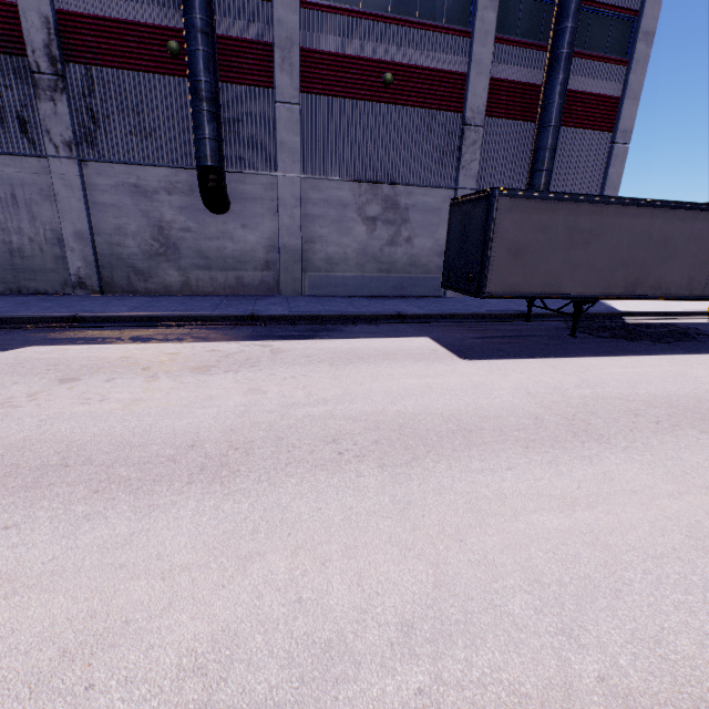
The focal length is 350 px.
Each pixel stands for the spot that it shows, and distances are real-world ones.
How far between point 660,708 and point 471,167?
17799mm

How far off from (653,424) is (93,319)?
13434mm

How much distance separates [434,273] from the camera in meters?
17.3

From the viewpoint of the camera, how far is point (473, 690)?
2080 millimetres

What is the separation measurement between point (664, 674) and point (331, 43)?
18.3 m

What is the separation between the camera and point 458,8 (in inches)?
566

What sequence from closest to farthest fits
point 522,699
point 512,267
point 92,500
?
point 522,699 → point 92,500 → point 512,267

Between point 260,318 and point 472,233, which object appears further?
point 260,318

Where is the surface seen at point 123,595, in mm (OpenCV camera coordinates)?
(-1671, 1743, 2564)

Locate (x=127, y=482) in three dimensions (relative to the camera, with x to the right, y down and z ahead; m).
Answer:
(-2.40, 1.35, 3.75)

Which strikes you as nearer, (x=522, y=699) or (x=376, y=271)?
(x=522, y=699)

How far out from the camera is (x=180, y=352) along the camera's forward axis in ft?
26.7

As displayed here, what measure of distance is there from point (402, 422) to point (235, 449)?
7.74ft

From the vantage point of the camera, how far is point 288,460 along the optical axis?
4.24 metres

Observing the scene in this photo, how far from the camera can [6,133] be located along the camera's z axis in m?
12.4

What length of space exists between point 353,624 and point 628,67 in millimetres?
24093

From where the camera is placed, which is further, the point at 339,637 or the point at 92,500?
the point at 92,500

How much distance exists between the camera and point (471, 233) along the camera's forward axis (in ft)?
33.7

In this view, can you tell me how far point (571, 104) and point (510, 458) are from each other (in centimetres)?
1927

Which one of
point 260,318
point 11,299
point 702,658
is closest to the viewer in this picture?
point 702,658

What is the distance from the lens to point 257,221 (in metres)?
14.9

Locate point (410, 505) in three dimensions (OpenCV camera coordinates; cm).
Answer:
(56, 152, 356)

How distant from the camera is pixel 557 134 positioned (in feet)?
48.4
